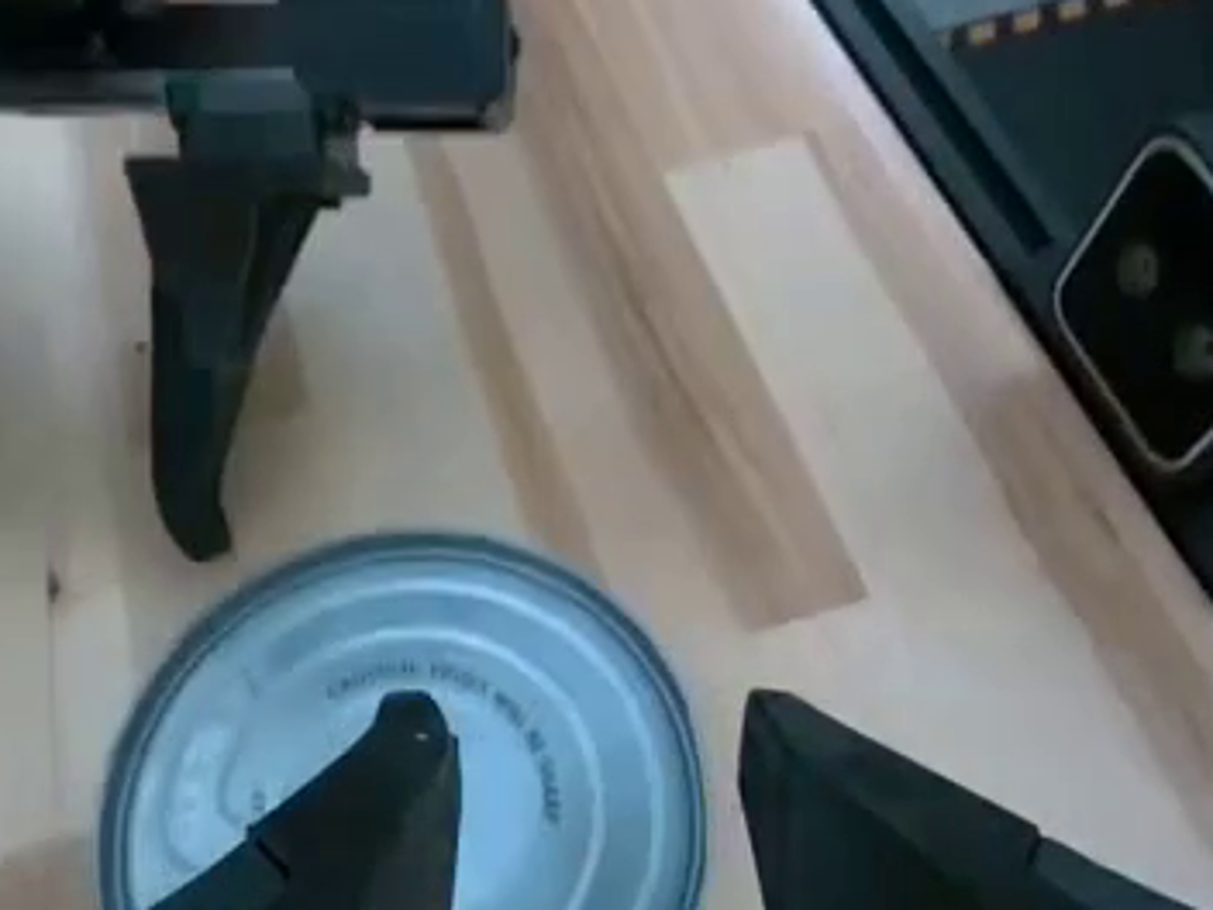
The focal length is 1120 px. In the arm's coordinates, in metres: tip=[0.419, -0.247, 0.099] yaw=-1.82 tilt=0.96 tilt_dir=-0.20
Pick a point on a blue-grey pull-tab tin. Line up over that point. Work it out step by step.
Blue-grey pull-tab tin: pixel (442, 615)
Going straight down, the gripper lands at: (598, 904)
Gap right in the picture ≈ -0.020 m
Gap up in the picture ≈ 0.039 m
Picture right, in the arm's axes = (cos(yaw), sin(yaw)) = (cos(-1.82), sin(-1.82)) = (-0.247, -0.969)
Picture up, in the arm's axes = (-sin(yaw), cos(yaw)) = (0.969, -0.247)
Move = gap right × picture right + gap up × picture up = -0.020 × (-0.247, -0.969) + 0.039 × (0.969, -0.247) = (0.043, 0.010) m
Target = tip + move = (0.419, -0.247) + (0.043, 0.010) = (0.462, -0.237) m
Length of the move = √(0.043² + 0.010²) = 0.044 m
Lined up before the move (within 0.02 m)? 0.044 ≥ 0.02, so no
